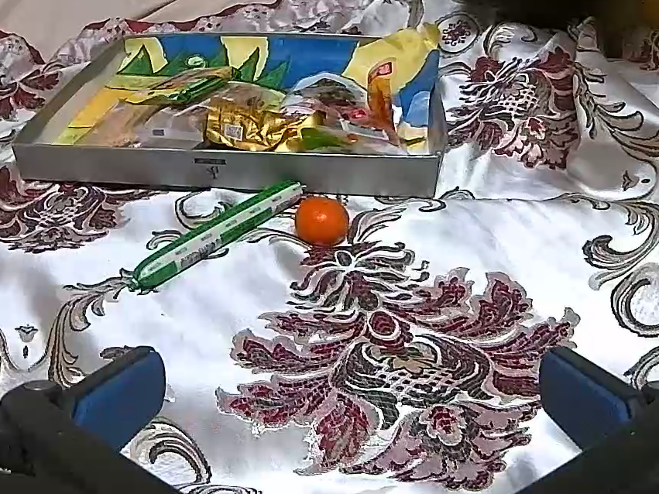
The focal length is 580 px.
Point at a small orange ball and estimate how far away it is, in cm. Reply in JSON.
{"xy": [321, 221], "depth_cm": 35.6}
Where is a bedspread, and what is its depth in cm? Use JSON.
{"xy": [622, 210], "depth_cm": 32.8}
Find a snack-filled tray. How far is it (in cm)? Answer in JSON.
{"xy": [248, 112], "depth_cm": 44.1}
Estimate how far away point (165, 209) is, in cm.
41.0
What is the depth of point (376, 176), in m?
0.42
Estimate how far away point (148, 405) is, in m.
0.11
